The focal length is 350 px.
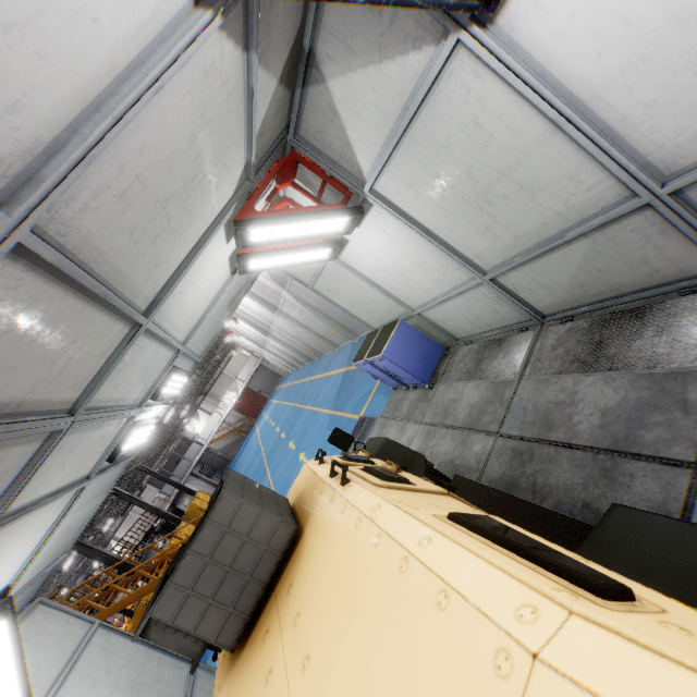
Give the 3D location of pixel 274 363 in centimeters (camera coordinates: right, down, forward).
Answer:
(-893, 179, 4234)

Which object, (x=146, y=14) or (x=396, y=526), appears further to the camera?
(x=146, y=14)

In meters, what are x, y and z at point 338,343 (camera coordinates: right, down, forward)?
(-0.58, -0.27, 19.53)

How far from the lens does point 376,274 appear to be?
19.5 feet

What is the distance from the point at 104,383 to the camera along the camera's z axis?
324 cm

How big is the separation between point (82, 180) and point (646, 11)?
308cm

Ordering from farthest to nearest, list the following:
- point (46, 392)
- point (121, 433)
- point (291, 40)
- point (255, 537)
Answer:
point (121, 433), point (291, 40), point (46, 392), point (255, 537)

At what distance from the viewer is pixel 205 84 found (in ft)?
7.07

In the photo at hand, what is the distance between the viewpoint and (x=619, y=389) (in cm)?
321

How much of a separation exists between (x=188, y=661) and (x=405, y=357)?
22.6 ft

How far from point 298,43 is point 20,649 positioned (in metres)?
7.22

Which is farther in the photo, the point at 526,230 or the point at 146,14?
the point at 526,230

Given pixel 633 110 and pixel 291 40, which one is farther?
pixel 291 40

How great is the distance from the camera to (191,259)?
349 cm

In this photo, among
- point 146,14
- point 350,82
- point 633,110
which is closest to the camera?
point 146,14

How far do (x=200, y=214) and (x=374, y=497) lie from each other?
113 inches

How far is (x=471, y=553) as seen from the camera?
40.3 inches

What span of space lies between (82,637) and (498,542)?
25.9 feet

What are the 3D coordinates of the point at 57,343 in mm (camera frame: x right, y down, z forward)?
(-1920, -32, 2297)

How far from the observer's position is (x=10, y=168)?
135 centimetres

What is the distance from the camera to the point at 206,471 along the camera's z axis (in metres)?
50.2

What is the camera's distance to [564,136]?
103 inches

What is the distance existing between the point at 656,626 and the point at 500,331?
5.14 m
